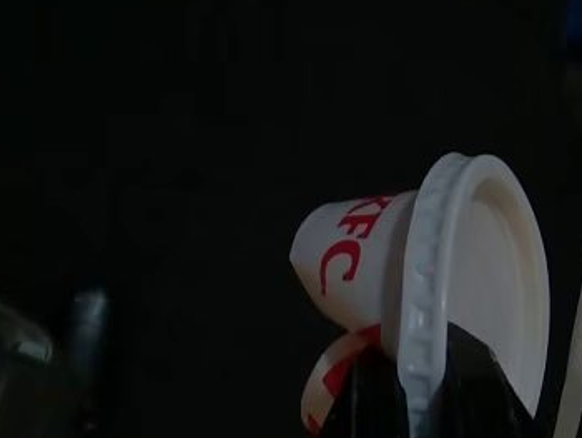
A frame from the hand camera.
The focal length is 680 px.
how far away is the point at (519,358) from the camera in this shot
(in metres) Just the number. -> 0.146
Which is closest to the camera between the point at (67,318) and the point at (421,345)? -> point at (421,345)
how about the white lidded cup seen at (428,282), is it farther than 0.044m from the camera
Write 1 for yes and 0 for no. -> 1
If you stretched a string from the point at (456,373) straight to the white lidded cup seen at (428,282), how long would it be in metres? Just the number. -> 0.012
Give the 3D distance separating the point at (429,228) and the point at (529,283). (in metres) Just the number. -> 0.066
What's the distance to the point at (516,322) from the camera position in metres? Just the number. -> 0.146
Tell me the distance between the camera and the point at (456,373). (in metres) Just the number. -> 0.081
